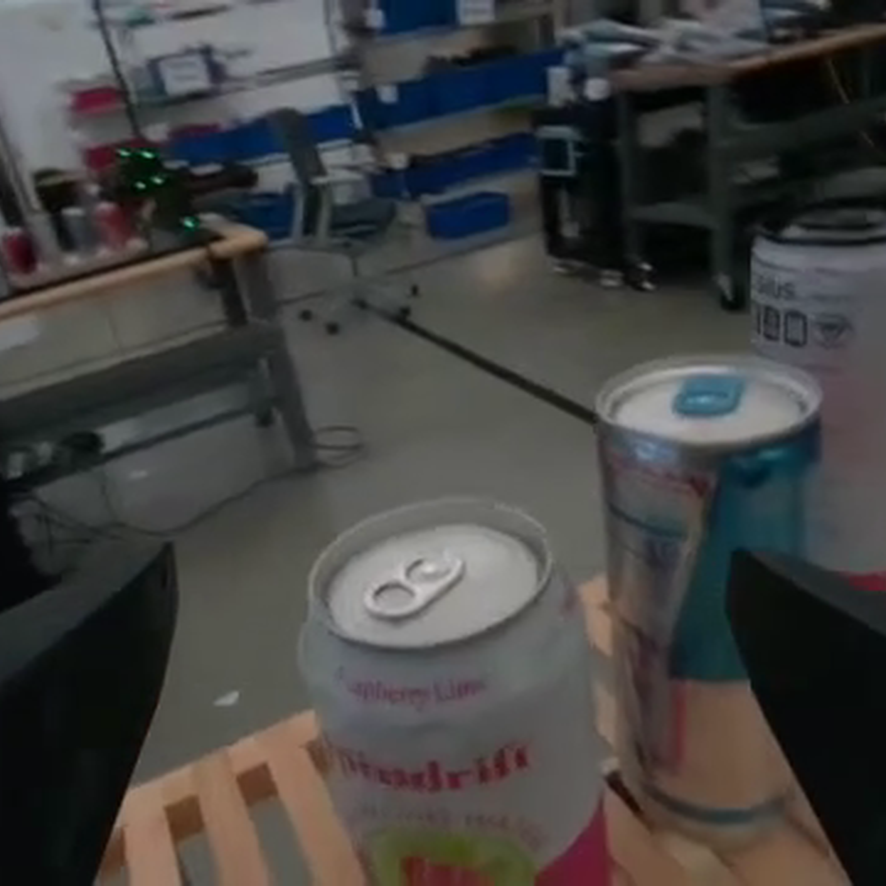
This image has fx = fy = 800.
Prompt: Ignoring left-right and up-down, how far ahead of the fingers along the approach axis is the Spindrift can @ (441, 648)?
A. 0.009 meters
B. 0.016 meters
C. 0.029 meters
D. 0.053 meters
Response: C

